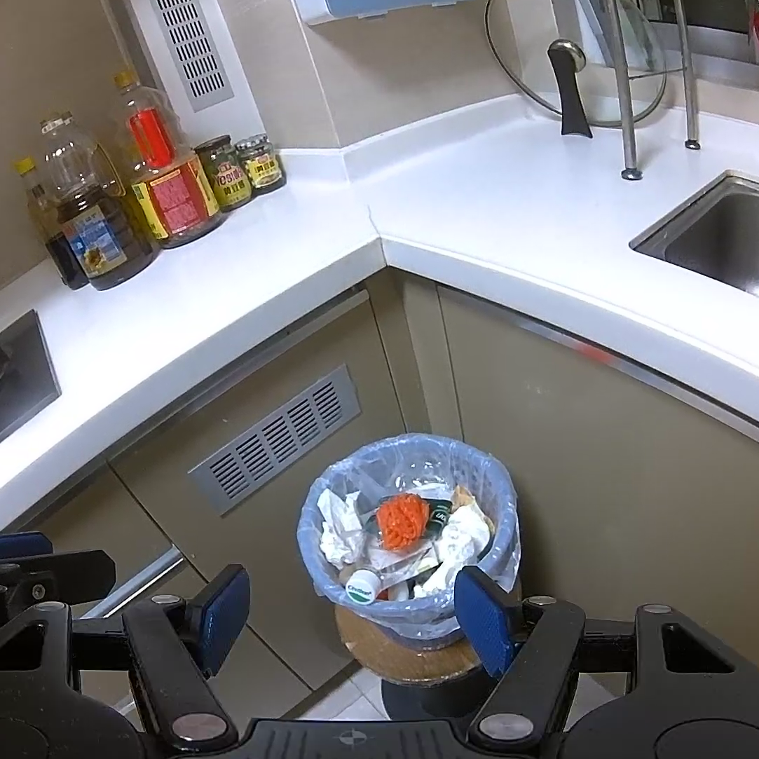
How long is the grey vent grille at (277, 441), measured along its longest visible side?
213 millimetres

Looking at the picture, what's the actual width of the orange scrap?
53 millimetres

